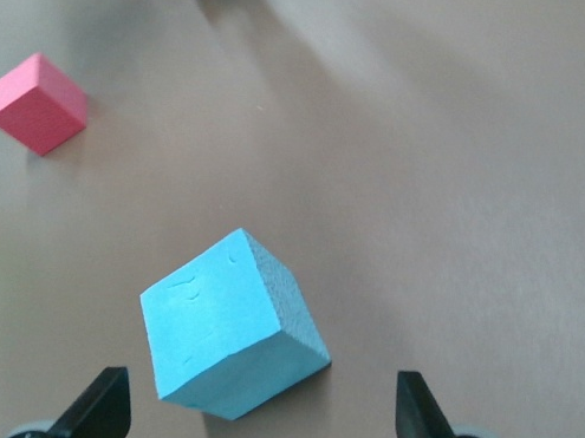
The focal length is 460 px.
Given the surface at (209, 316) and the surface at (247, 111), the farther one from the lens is the surface at (247, 111).
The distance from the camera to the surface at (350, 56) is 337 mm.
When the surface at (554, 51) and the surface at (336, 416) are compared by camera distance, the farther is the surface at (554, 51).
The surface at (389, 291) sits 238 mm from the camera.
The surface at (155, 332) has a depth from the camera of 215 mm.
